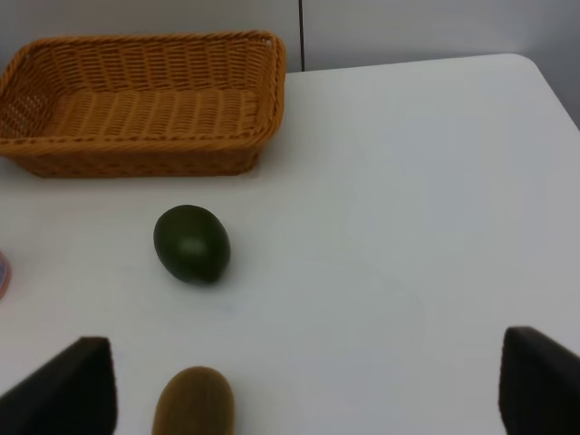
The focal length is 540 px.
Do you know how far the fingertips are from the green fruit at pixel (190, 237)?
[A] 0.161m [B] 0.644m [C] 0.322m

C

